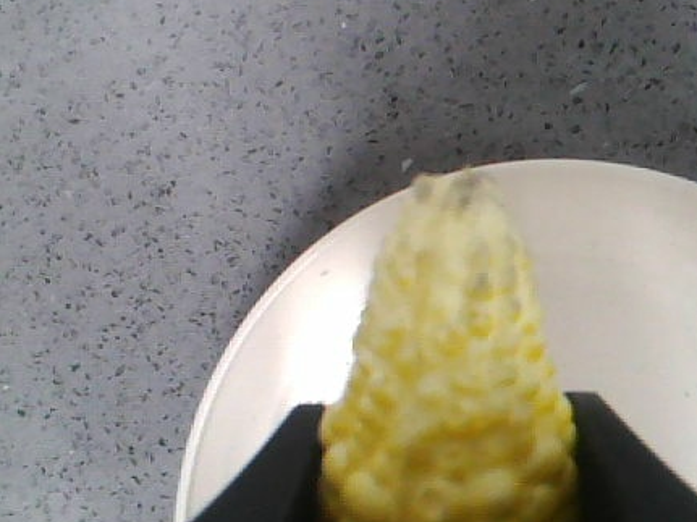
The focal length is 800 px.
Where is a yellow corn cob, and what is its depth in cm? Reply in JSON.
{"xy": [450, 506], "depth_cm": 8.9}
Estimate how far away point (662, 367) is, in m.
0.205
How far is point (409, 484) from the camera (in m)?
0.089
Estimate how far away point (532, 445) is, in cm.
9.3
